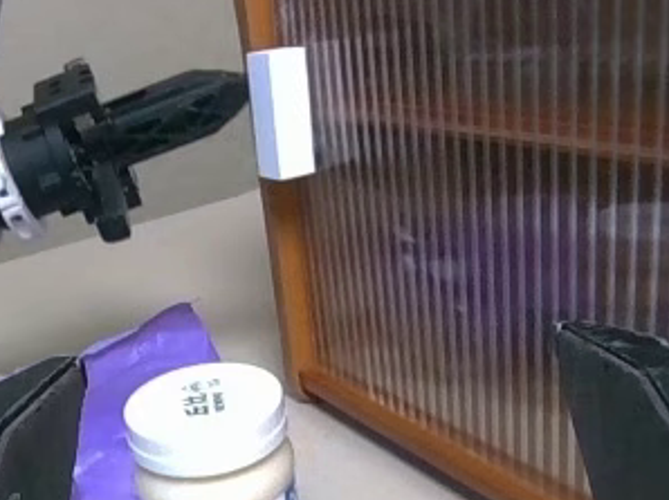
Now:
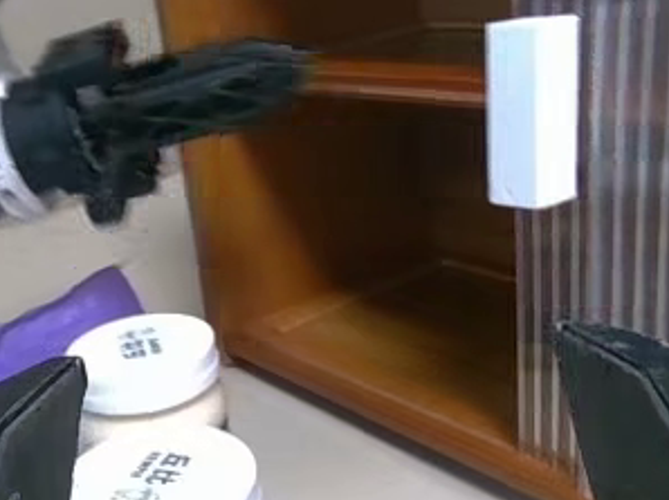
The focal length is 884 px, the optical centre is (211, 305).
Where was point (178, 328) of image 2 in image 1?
[245, 382]
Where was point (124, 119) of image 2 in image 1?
moved
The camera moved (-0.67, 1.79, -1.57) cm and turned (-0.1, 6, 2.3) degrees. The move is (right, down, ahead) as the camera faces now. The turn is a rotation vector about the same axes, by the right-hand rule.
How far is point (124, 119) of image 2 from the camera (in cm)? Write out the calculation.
Same point in image 1: it moved, so can't triangulate
Depth by eye ~ 31.5 cm
